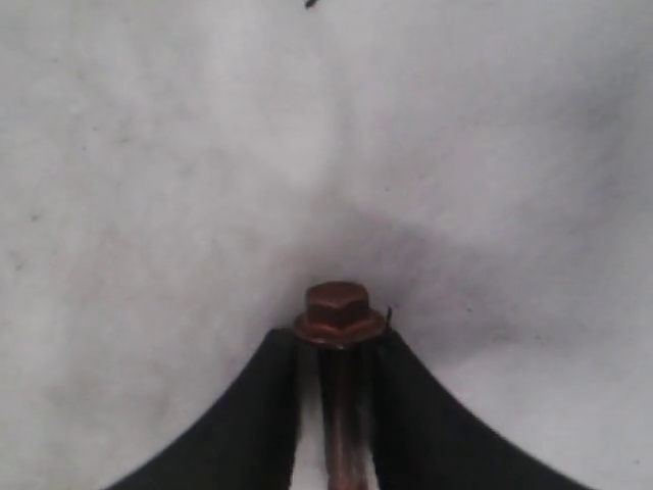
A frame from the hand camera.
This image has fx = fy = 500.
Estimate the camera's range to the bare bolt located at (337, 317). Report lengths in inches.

4.4 in

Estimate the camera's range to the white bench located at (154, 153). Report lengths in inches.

4.7 in

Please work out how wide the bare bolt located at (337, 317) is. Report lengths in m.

0.018 m

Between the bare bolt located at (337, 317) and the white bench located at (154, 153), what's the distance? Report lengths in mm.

57 mm

